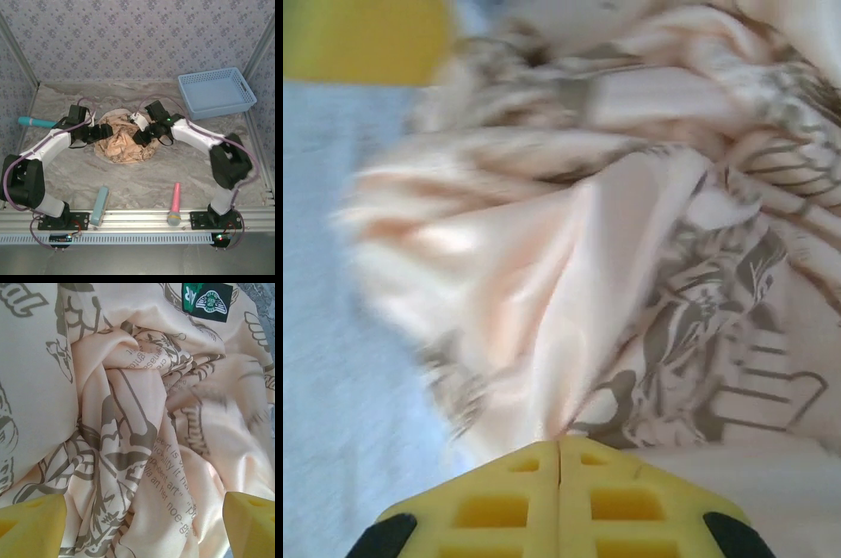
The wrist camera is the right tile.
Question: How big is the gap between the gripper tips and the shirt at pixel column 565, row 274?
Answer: About 1.6in

